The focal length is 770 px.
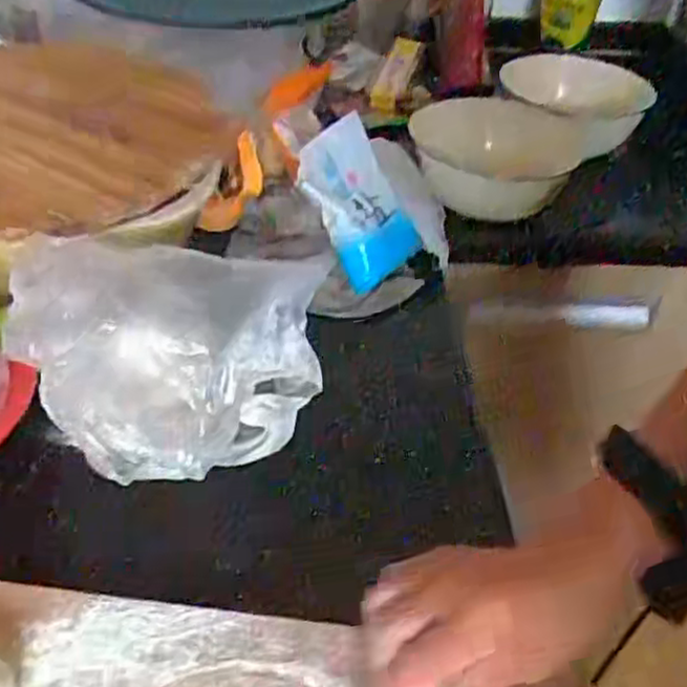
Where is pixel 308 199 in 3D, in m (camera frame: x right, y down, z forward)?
(-0.034, -0.140, 0.742)

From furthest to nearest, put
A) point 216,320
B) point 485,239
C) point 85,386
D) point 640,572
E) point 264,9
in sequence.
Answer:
point 485,239, point 264,9, point 216,320, point 85,386, point 640,572

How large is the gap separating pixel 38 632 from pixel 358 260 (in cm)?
43.1

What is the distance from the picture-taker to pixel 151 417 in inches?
19.73

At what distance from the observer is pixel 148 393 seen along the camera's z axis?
1.632 feet

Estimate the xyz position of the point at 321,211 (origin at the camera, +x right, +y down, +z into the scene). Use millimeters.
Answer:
(-21, -128, 740)

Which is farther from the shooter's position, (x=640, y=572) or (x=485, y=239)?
(x=485, y=239)

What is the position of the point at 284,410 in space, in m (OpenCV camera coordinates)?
(-0.043, 0.048, 0.561)

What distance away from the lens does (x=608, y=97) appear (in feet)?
3.25

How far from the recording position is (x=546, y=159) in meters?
0.96

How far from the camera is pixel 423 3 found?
108.5 centimetres

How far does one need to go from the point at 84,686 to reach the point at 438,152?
67.3 centimetres

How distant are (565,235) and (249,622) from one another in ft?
1.97

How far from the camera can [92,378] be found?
1.607 ft

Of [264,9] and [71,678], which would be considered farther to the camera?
[264,9]

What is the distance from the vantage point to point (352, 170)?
0.78 meters

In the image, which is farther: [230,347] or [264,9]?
[264,9]

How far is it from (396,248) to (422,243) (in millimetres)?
34

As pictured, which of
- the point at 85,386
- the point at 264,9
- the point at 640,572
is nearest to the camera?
the point at 640,572

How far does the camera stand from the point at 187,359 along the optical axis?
1.618ft

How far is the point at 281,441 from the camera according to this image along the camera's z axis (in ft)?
1.84

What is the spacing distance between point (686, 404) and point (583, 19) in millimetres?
979

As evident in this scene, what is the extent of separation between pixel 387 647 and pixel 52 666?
7.58 inches
